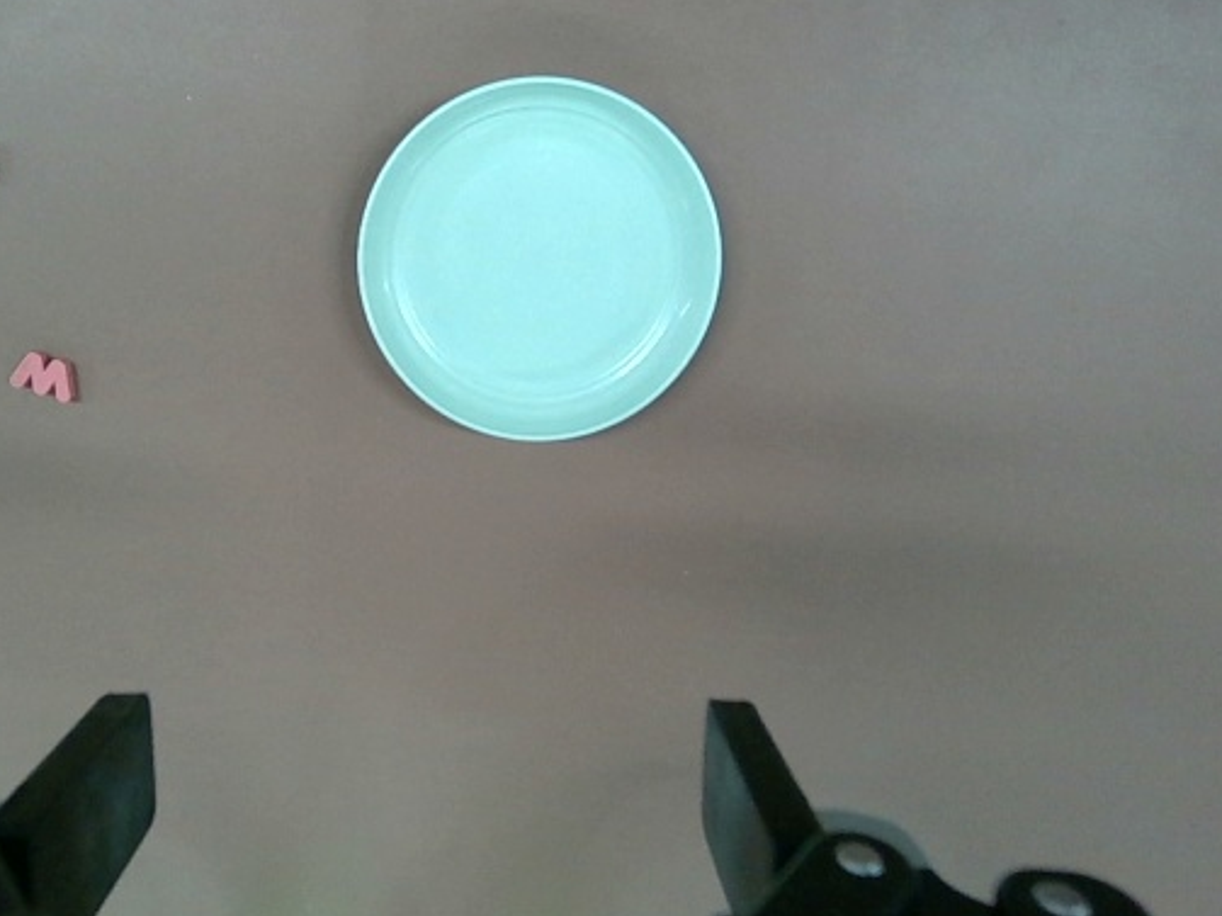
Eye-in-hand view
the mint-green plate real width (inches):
7.8
